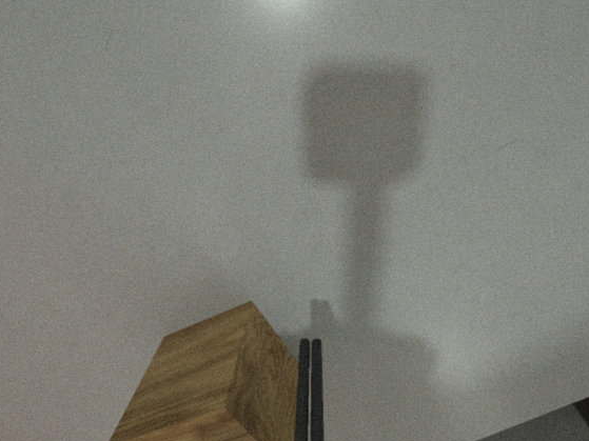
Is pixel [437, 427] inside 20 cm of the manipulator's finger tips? yep
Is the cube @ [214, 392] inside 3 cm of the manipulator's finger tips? nope
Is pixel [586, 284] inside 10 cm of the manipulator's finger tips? nope
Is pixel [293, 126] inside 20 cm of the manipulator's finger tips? yep
